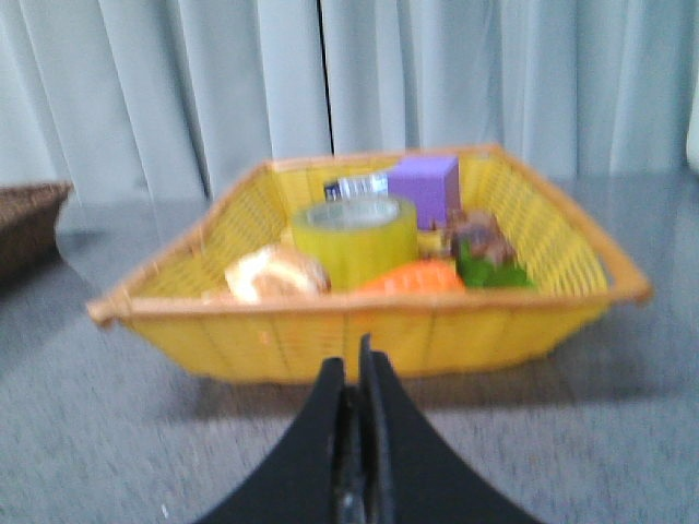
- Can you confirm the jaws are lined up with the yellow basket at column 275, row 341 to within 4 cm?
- No
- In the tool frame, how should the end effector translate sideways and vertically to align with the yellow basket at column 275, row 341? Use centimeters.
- Left: 4.2 cm and down: 7.6 cm
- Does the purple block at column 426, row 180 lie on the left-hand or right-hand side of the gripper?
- Right
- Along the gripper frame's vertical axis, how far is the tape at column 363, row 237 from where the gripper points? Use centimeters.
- Down: 6.9 cm
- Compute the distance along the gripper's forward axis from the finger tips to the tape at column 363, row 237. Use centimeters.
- 30.2 cm
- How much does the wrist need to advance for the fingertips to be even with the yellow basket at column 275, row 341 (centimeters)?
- 15.3 cm
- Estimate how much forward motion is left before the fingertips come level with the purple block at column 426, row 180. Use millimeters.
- 421 mm
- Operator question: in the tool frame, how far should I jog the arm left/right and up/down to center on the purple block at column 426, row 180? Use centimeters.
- Right: 7.3 cm and down: 5.1 cm
